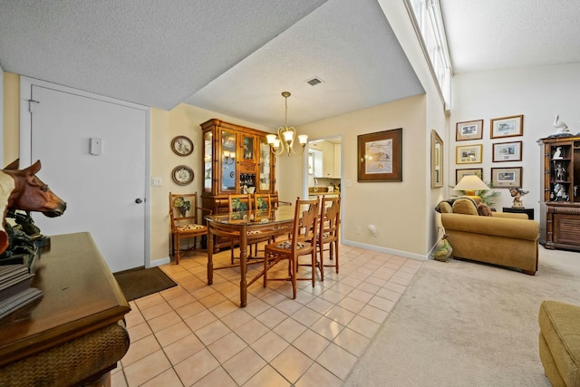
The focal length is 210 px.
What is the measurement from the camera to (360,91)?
2879 mm

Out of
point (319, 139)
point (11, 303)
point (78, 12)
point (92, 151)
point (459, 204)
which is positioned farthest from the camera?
point (319, 139)

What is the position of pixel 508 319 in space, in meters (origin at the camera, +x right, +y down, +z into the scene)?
(1.76, 1.01, 1.69)

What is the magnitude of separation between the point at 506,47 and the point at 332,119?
330 centimetres

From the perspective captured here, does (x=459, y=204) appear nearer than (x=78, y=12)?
No

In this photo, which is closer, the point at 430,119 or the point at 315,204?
the point at 315,204

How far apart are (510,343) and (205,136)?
4097 millimetres

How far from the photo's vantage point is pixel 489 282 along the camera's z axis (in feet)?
7.59

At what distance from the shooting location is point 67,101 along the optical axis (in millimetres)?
2236

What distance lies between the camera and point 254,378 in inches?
46.7

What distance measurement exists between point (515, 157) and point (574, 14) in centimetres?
228

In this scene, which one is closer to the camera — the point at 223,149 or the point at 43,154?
the point at 43,154

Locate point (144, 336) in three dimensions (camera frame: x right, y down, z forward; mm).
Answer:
(-1049, 1033, 1511)

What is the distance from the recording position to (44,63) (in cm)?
182

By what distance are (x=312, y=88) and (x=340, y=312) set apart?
2.59 m

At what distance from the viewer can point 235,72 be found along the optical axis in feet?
7.79

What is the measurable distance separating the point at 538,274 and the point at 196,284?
4036 millimetres

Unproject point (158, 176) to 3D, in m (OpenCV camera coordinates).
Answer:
(-1.82, -0.24, 2.89)

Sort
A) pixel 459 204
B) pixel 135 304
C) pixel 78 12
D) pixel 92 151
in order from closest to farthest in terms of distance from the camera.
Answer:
pixel 78 12 → pixel 135 304 → pixel 92 151 → pixel 459 204

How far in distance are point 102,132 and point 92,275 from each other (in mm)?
2462

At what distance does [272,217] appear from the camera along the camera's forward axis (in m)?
2.23

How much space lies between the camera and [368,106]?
11.3ft

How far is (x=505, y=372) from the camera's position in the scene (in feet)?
3.99
